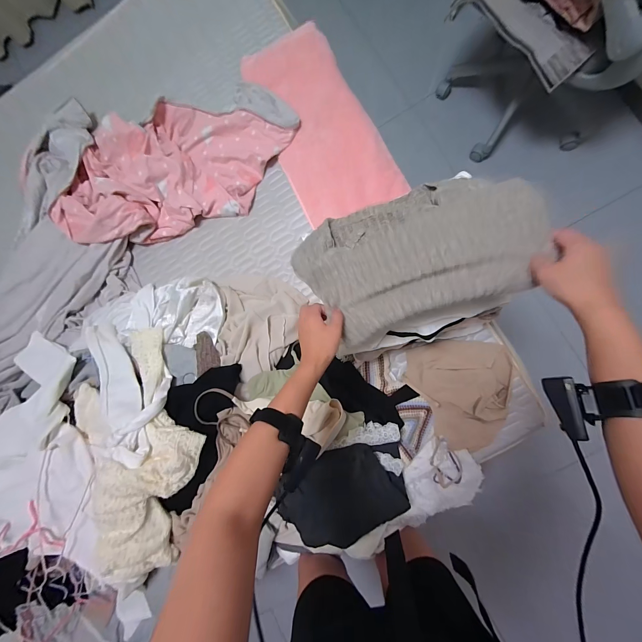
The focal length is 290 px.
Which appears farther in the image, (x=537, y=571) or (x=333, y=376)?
(x=537, y=571)

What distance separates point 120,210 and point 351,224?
685mm

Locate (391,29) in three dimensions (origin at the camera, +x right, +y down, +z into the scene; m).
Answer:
(0.296, -1.223, 1.198)

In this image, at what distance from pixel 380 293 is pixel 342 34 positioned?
4.531 feet

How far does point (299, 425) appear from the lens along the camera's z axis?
1.258 feet

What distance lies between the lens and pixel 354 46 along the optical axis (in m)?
1.235

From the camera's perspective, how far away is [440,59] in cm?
125.5

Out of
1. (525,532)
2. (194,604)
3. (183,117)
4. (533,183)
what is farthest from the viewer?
(533,183)

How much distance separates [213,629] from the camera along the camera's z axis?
20.4 centimetres

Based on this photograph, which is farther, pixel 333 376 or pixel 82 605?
pixel 82 605

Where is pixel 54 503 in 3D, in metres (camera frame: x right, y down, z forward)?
(-0.705, 0.482, 0.756)

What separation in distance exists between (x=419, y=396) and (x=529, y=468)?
74.6 centimetres

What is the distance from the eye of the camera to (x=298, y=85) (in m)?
0.805

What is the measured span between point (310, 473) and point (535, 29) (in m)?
1.280

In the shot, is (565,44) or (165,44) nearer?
(565,44)

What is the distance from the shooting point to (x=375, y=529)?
631mm

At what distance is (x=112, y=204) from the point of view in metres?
0.781

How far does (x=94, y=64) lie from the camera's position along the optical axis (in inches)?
39.66

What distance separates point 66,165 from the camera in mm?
875

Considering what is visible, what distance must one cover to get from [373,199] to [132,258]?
0.740 m

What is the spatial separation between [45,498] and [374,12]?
2002 millimetres

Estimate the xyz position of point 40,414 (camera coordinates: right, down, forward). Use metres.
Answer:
(-0.729, 0.244, 0.742)

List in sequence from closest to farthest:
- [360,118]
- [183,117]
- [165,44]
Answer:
[360,118] < [183,117] < [165,44]
